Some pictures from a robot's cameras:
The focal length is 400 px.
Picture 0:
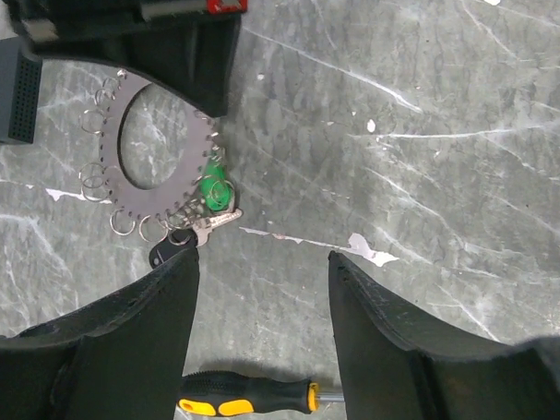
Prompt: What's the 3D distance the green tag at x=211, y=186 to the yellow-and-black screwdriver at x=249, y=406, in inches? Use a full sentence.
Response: The actual distance between the green tag at x=211, y=186 and the yellow-and-black screwdriver at x=249, y=406 is close to 6.1 inches.

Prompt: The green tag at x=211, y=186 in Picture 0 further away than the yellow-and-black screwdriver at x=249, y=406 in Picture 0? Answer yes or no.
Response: yes

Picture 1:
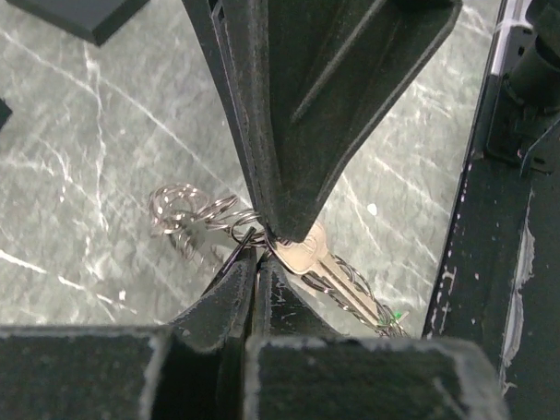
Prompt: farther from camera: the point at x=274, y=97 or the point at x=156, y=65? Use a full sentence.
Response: Out of the point at x=274, y=97 and the point at x=156, y=65, the one further from the camera is the point at x=156, y=65.

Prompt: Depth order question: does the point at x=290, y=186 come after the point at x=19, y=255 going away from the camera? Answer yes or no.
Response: no

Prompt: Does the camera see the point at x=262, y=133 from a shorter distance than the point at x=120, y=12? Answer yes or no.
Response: yes

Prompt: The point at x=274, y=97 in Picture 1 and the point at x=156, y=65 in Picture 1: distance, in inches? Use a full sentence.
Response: The Euclidean distance from the point at x=274, y=97 in Picture 1 to the point at x=156, y=65 in Picture 1 measures 16.5 inches.

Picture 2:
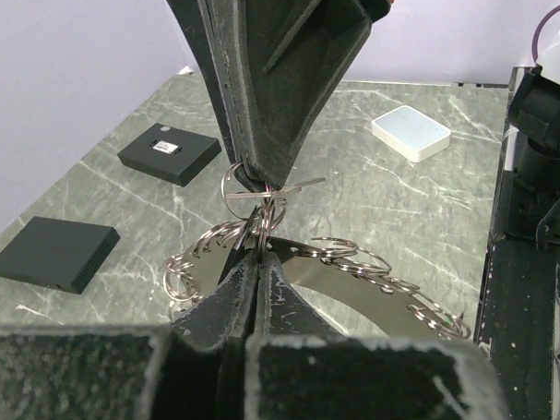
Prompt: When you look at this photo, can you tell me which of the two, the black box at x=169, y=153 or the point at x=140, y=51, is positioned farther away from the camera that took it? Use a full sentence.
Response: Of the black box at x=169, y=153 and the point at x=140, y=51, the more distant from the viewpoint is the point at x=140, y=51.

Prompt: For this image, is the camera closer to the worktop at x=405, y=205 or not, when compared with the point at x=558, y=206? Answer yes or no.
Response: no

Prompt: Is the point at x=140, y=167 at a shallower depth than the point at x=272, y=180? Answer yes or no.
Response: no

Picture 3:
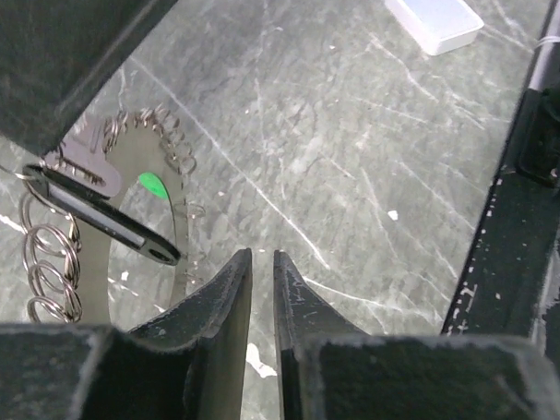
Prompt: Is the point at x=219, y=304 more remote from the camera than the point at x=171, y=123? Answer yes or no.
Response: no

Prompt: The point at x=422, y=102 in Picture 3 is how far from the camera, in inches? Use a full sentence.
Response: The estimated depth of the point at x=422, y=102 in Picture 3 from the camera is 16.8 inches.

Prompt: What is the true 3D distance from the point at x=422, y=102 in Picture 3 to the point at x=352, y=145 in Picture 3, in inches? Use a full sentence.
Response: The distance of the point at x=422, y=102 in Picture 3 from the point at x=352, y=145 in Picture 3 is about 3.9 inches.

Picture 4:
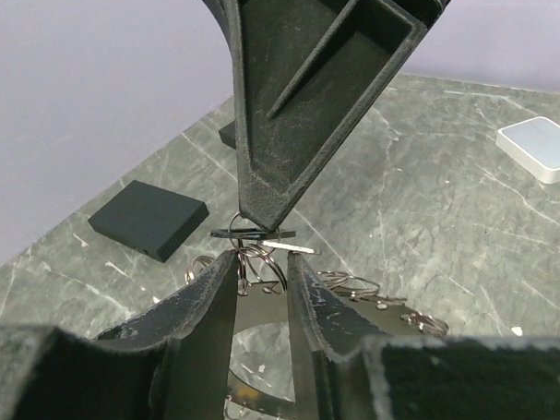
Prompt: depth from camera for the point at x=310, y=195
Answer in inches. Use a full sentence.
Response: From where the picture was taken, the point at x=310, y=195 is about 22.1 inches away.

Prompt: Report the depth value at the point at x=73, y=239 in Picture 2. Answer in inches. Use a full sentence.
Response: The distance from the camera to the point at x=73, y=239 in Picture 2 is 22.1 inches.

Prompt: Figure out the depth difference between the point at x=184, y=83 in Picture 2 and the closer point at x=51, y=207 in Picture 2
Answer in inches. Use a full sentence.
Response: Relative to the point at x=51, y=207 in Picture 2, the point at x=184, y=83 in Picture 2 is further back by 9.0 inches.

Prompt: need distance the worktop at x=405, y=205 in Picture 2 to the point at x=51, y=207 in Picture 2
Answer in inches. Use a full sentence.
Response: The point at x=51, y=207 in Picture 2 lies at a distance from the worktop at x=405, y=205 in Picture 2 of about 22.5 inches.

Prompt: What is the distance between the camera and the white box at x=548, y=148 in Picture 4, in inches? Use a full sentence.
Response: The depth of the white box at x=548, y=148 in Picture 4 is 19.5 inches.

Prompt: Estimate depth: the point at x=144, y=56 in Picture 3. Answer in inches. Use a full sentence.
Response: In camera coordinates, the point at x=144, y=56 in Picture 3 has a depth of 17.6 inches.

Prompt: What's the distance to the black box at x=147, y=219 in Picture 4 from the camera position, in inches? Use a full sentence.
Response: The depth of the black box at x=147, y=219 in Picture 4 is 22.1 inches.

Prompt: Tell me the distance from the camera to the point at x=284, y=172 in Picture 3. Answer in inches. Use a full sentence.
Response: From the lens, the point at x=284, y=172 in Picture 3 is about 15.1 inches away.

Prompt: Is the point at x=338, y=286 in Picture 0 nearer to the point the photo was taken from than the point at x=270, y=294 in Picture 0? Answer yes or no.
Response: yes

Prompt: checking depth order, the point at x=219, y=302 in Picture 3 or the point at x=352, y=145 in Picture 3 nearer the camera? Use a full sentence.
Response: In the comparison between the point at x=219, y=302 in Picture 3 and the point at x=352, y=145 in Picture 3, the closer to the camera is the point at x=219, y=302 in Picture 3.

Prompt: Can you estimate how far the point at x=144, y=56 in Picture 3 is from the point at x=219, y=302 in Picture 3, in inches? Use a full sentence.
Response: The point at x=219, y=302 in Picture 3 and the point at x=144, y=56 in Picture 3 sit about 16.8 inches from each other.

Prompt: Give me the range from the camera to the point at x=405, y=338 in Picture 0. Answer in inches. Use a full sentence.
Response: Along the camera's viewing axis, the point at x=405, y=338 in Picture 0 is 2.8 inches out.

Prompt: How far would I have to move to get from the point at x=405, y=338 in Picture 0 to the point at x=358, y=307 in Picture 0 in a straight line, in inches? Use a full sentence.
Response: The direct distance between the point at x=405, y=338 in Picture 0 and the point at x=358, y=307 in Picture 0 works out to 0.9 inches.

